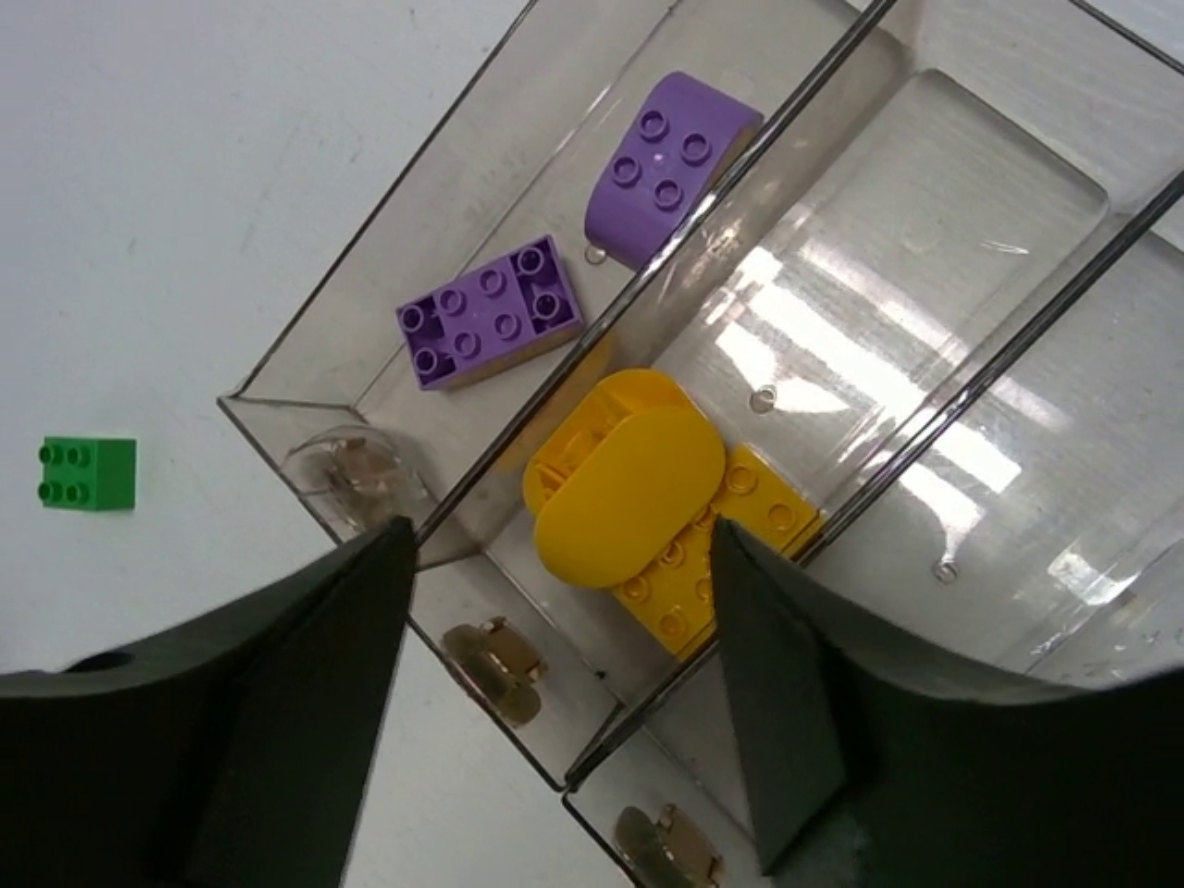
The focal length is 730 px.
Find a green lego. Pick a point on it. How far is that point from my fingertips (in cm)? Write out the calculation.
Where the fingertips would meet: pixel (561, 535), depth ~ 14.9 cm
Green lego: pixel (87, 472), depth ~ 30.9 cm
Forward = object depth - fingertip depth = 30.9 - 14.9 = 16.0 cm
Right of the fingertips ~ -21.1 cm
Down from the fingertips ~ -0.9 cm
Straight-line distance = sqrt(forward**2 + right**2 + down**2) = sqrt(16.0**2 + (-21.1)**2 + (-0.9)**2) = 26.5 cm
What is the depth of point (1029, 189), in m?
0.22
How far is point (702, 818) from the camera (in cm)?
23.2
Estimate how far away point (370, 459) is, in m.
0.25
